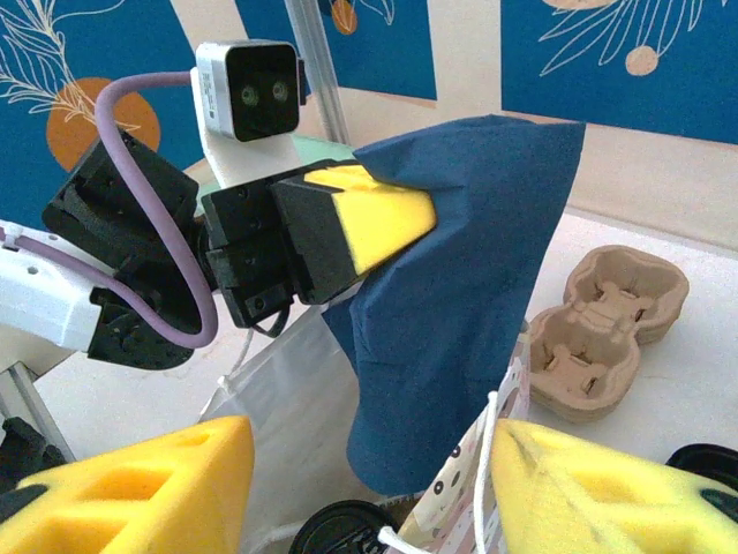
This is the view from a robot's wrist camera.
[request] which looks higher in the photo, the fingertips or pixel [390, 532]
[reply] The fingertips.
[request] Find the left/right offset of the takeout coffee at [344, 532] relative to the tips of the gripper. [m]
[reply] 0.018m left.
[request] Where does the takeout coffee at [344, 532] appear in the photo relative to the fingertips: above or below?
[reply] Below.
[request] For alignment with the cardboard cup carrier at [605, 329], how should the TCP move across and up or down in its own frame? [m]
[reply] 0.234m right, then 0.177m down.
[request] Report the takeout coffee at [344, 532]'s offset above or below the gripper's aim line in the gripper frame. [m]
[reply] 0.227m down.
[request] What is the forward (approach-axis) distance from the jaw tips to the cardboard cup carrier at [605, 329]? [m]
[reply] About 0.312m.
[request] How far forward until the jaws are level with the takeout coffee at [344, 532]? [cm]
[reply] About 13.1cm.
